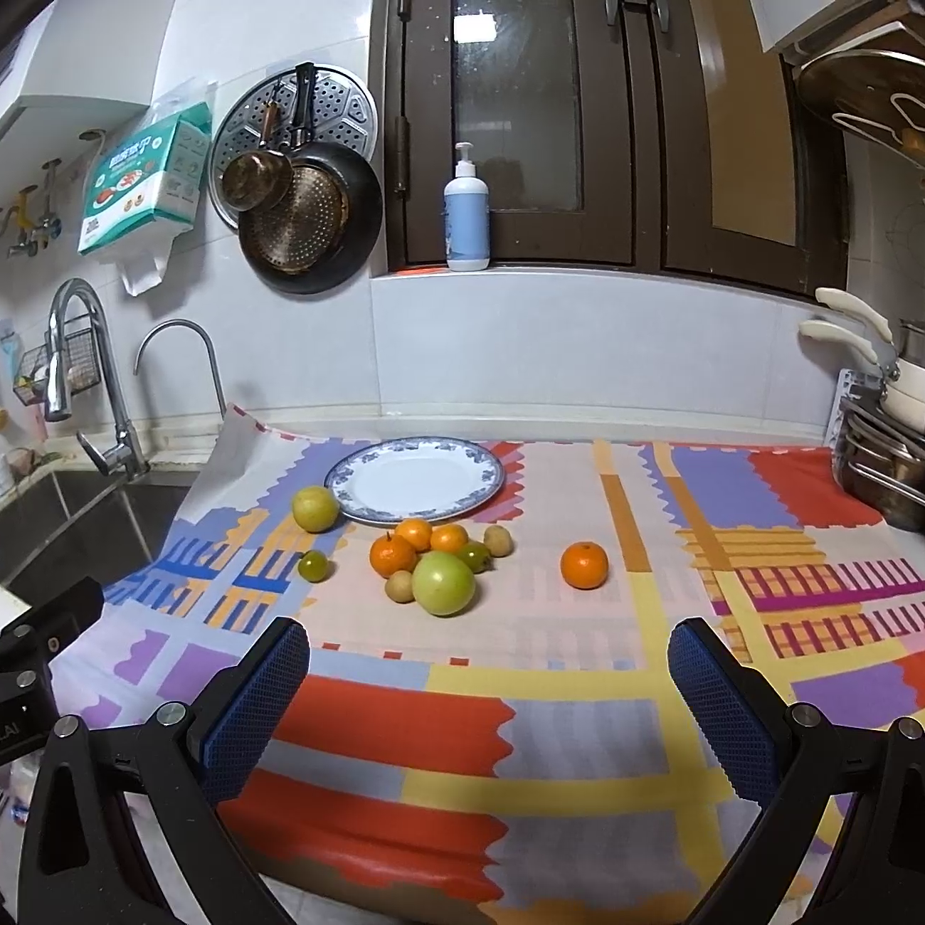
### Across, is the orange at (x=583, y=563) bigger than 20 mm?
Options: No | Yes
Yes

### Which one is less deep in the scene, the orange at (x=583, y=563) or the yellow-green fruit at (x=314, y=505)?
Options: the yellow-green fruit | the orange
the orange

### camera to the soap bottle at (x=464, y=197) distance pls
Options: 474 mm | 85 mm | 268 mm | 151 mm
474 mm

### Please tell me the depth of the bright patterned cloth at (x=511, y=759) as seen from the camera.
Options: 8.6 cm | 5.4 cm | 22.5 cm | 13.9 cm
22.5 cm

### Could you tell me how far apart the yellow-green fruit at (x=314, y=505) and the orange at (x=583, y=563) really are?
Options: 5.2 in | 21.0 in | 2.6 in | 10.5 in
10.5 in

